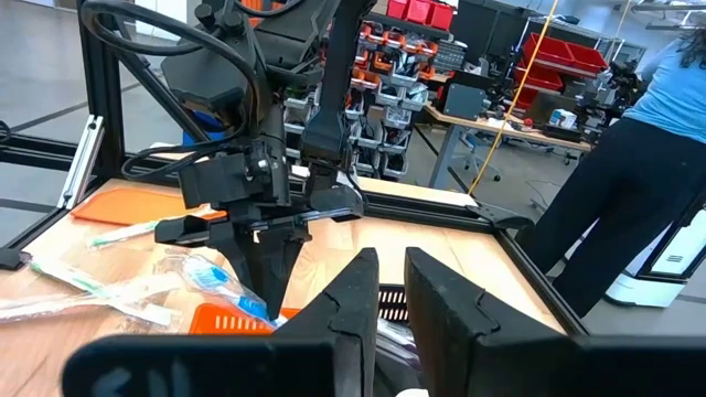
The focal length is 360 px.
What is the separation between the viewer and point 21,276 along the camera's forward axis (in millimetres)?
389

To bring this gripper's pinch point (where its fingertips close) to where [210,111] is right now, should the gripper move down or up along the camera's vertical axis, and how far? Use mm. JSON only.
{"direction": "up", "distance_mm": 84}

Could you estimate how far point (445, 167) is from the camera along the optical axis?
9.035 ft

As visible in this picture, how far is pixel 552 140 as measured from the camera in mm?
2334

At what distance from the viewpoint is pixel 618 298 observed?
214.6 cm

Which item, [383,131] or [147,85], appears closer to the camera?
[147,85]

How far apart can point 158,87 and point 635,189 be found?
1.34 metres

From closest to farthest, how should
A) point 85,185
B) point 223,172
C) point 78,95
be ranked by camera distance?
1. point 223,172
2. point 85,185
3. point 78,95

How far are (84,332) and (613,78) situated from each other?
2652mm

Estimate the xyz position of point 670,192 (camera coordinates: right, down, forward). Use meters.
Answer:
(0.966, -0.025, 1.080)

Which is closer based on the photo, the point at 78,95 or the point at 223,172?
the point at 223,172

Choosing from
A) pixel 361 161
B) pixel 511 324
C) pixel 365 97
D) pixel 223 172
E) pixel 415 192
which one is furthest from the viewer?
pixel 361 161

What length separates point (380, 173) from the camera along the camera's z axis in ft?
7.91

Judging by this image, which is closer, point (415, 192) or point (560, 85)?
point (415, 192)

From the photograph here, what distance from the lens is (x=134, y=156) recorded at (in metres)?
0.62

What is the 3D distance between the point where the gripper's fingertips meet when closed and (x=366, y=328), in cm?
4.8

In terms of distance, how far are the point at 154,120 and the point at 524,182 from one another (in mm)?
3534

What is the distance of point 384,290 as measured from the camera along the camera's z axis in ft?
1.41

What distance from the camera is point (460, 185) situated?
10.573 feet

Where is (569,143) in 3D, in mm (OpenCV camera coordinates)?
(1438, -379, 2362)

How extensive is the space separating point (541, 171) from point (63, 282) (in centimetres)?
461.1

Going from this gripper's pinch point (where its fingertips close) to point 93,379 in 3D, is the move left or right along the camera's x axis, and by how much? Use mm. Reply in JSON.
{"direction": "left", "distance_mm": 37}

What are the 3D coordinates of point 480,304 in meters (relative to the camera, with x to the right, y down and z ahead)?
(0.024, 0.020, 0.068)

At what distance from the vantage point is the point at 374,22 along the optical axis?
2006mm

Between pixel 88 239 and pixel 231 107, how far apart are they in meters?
0.34

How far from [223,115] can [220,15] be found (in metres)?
0.07

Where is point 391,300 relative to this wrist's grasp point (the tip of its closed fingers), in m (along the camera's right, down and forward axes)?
(0.034, 0.103, 0.323)
